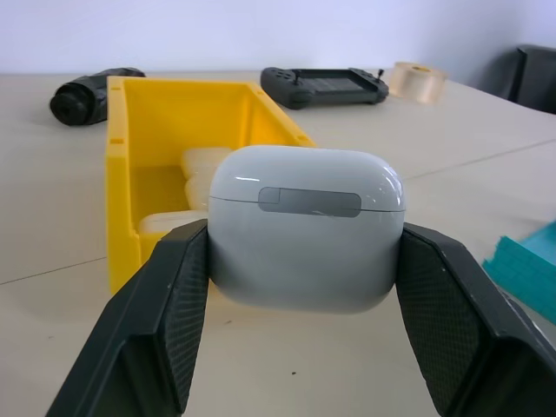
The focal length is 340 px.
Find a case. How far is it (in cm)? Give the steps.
Pixel: (306, 228)
Edge pixels: (207, 222), (400, 235)
Apparent span = sqrt((400 - 207)**2 + (235 - 222)**2) = 193 px
Physical span ~ 4.9 cm
Distance from the camera = focal length * physical span / apparent span = 340 * 4.9 / 193 = 8.6 cm
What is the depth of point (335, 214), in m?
0.084
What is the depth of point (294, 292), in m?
0.088
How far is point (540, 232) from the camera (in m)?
0.360
